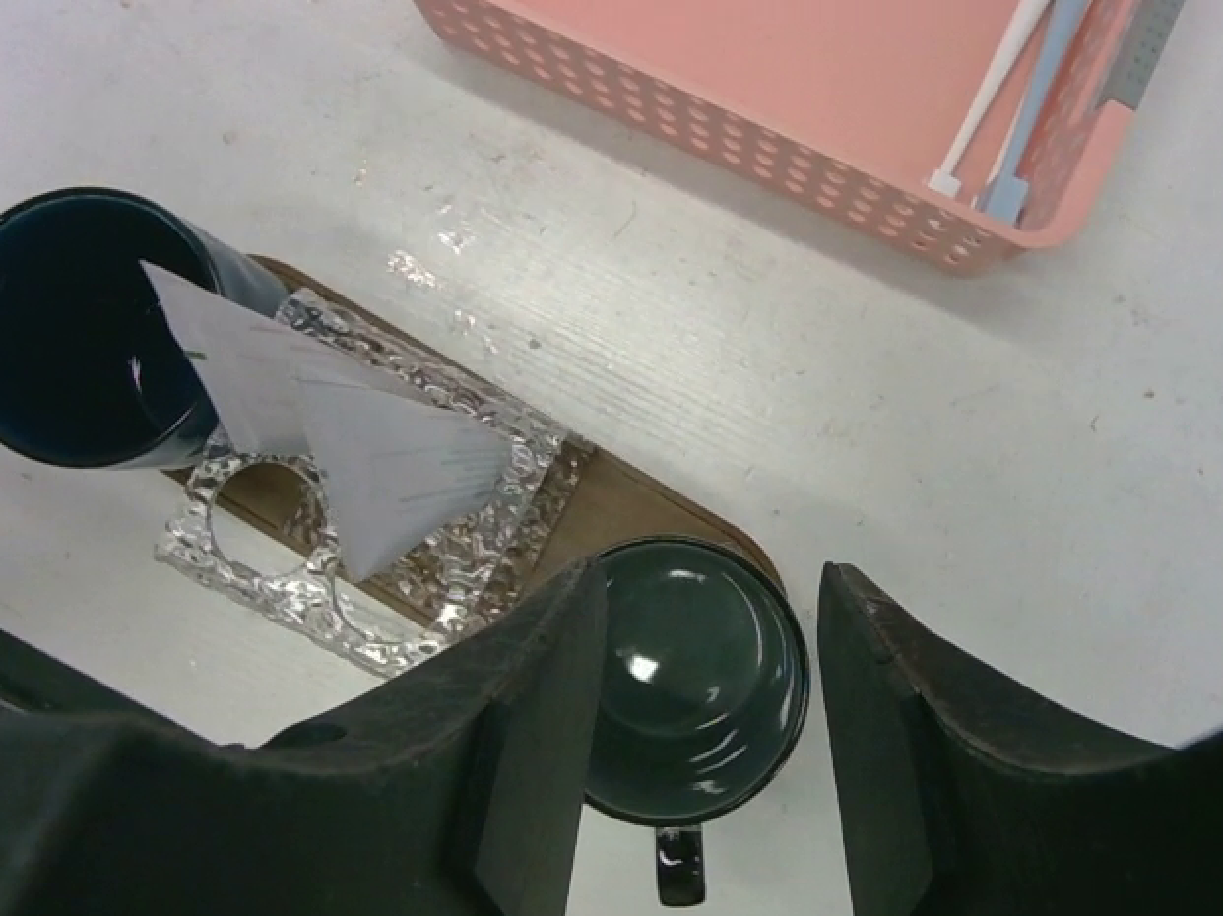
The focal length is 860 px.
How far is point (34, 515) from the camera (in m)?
0.374
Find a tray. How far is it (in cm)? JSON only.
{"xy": [625, 507], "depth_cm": 35.7}
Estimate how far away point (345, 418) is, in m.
0.195
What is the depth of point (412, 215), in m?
0.384
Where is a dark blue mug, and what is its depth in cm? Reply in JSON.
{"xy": [73, 379], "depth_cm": 30.7}
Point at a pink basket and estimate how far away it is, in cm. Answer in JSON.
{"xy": [810, 93], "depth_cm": 38.9}
